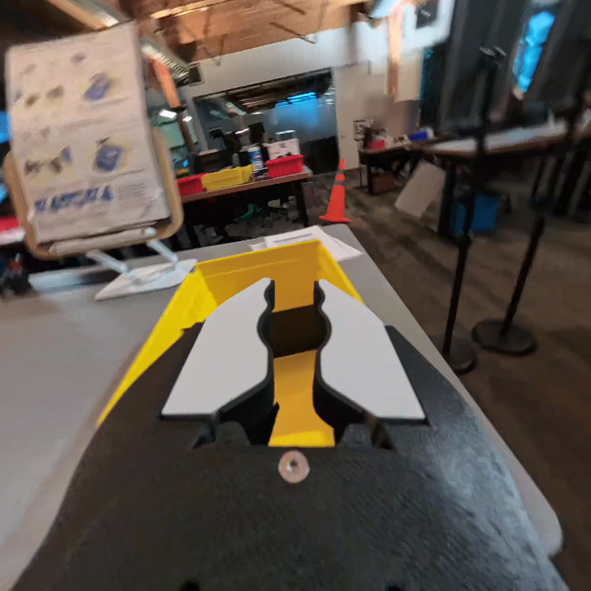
From this vantage point, how far off is point (188,277)? A rough figure will do.
around 364 mm
how far apart the grey table seen at (64,351) and the yellow bin seen at (265,268)
A rough figure will do.
around 384 mm
How much farther into the scene does point (543,161) lie than the grey table seen at (64,351)? A rough figure will do.
around 2124 mm
the depth at the yellow bin seen at (265,268)? A rough figure will do.
around 414 mm
How much farther than point (21,375) is point (96,68) from the camera? A rough figure will do.
around 128 mm
what is distance between point (514,200) and point (230,133)
A rough figure will do.
around 4010 mm
Depth of point (230,133) from the viewer? A rough figure will do.
around 3979 mm
What's the range from the camera to point (514,200)? A rough figure will do.
around 2787 mm
